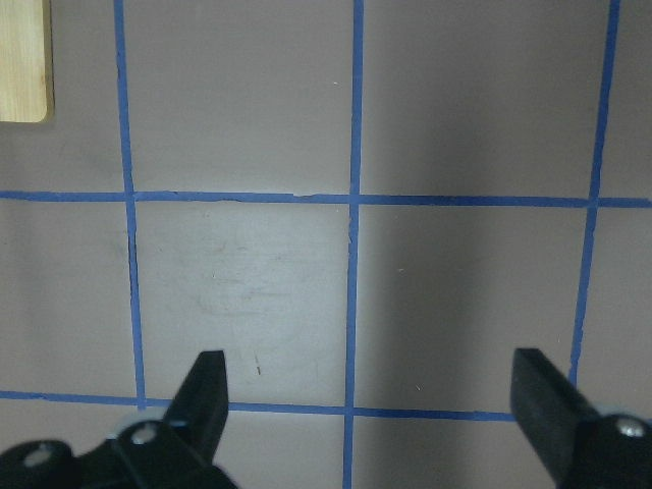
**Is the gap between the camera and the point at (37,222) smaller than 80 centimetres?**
Yes.

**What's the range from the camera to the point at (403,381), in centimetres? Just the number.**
52.8

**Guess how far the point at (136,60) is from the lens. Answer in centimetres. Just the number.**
48.0

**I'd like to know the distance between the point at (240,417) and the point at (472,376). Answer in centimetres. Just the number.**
26.5

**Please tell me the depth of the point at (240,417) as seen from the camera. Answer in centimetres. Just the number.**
54.7

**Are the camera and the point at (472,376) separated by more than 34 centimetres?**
Yes.

